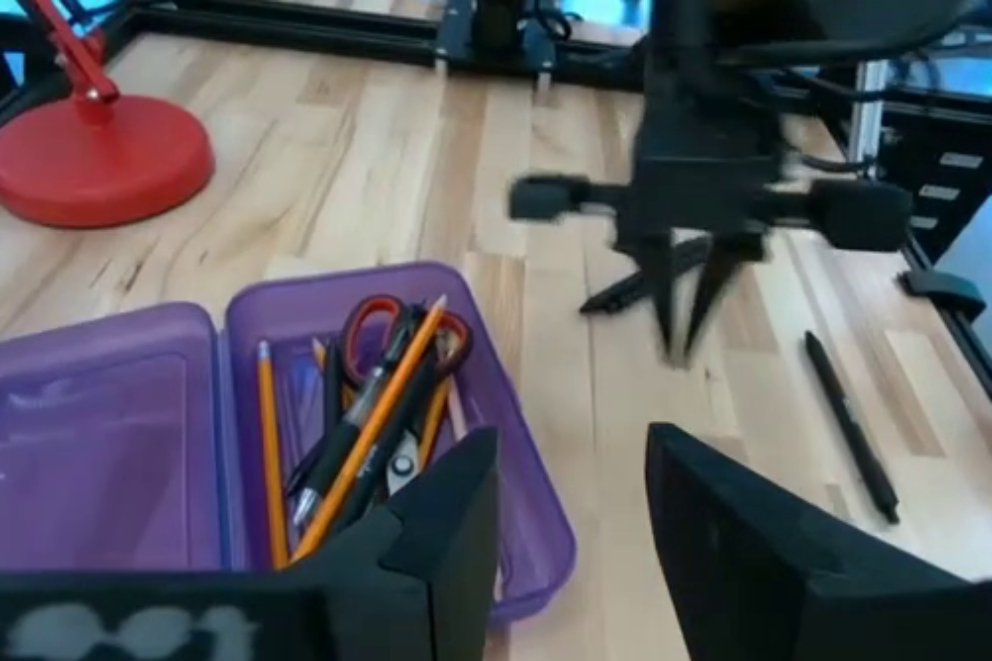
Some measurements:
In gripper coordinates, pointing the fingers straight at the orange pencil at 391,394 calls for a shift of 78 mm left and 82 mm down.
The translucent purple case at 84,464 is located 313 mm from the end effector's fingertips.
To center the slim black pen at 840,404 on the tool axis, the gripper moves 191 mm right and 120 mm down.
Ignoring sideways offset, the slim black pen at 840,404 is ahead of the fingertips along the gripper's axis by 271 mm.
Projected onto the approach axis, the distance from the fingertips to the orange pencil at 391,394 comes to 204 mm.
